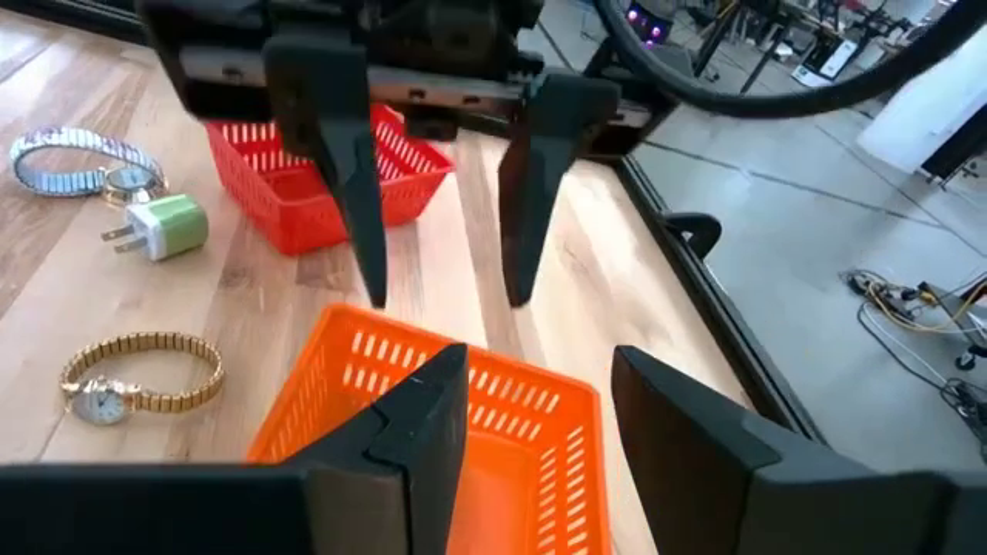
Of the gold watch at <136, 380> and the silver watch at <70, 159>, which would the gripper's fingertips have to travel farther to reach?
the silver watch

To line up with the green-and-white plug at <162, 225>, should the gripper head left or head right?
left

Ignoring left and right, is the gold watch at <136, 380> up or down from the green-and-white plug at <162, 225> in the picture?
down

